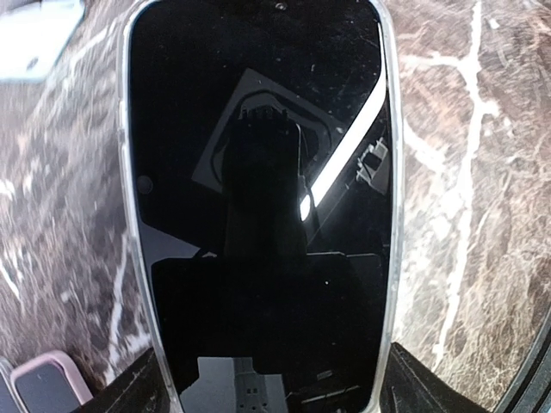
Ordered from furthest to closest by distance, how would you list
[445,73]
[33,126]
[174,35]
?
1. [33,126]
2. [445,73]
3. [174,35]

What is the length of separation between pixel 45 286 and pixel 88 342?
0.153 feet

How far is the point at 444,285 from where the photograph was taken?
123 mm

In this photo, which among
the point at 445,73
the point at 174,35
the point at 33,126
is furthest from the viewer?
the point at 33,126

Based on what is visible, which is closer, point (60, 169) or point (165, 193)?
point (165, 193)

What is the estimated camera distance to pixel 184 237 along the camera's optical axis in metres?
0.071

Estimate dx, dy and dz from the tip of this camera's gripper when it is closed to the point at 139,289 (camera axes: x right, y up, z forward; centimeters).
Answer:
(-6.8, 1.2, 4.5)

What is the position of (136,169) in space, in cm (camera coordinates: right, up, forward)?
(-3.4, 1.0, 7.1)

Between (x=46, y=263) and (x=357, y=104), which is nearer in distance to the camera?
(x=357, y=104)

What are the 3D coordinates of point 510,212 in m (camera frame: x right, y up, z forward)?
(0.130, -0.003, 0.122)

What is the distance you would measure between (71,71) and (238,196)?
0.185 m

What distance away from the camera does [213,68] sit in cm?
6.5

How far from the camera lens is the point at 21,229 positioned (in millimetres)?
152

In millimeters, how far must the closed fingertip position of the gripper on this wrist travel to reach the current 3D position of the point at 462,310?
99

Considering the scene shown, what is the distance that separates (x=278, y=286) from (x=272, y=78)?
1.98 inches

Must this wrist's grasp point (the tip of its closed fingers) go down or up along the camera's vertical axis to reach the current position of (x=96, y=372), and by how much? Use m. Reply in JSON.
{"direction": "down", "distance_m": 0.044}

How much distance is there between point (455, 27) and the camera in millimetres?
136

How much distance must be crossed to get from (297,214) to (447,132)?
4.48 inches

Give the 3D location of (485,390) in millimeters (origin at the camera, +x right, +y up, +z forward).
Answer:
(122, -103, 112)

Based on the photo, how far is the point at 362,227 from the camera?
2.73 inches

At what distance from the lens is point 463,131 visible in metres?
0.130

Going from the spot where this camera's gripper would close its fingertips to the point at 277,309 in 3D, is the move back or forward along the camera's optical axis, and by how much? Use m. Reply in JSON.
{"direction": "back", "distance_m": 0.022}

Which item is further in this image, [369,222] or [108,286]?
[108,286]

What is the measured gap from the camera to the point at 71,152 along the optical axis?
152mm

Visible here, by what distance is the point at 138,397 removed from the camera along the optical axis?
6.5 centimetres

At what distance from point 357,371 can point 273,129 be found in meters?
0.069
